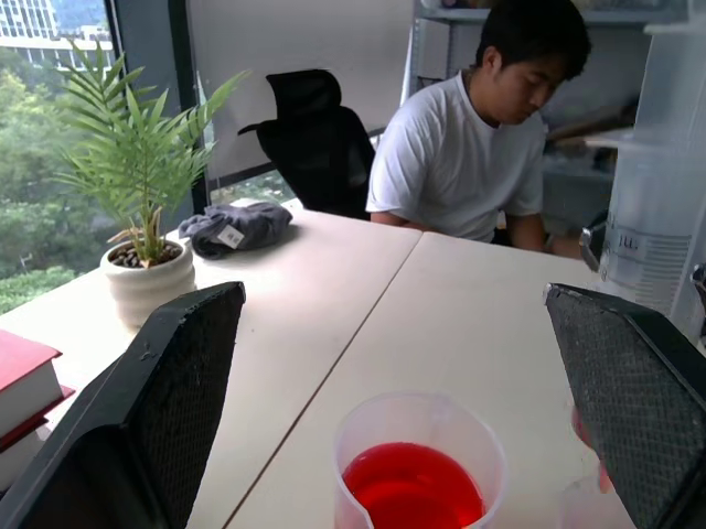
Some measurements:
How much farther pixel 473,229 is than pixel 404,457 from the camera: 84 centimeters.
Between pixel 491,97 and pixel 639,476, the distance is 101 centimeters.
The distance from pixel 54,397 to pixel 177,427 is 30 centimeters.
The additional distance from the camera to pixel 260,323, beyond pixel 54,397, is 21 centimeters.
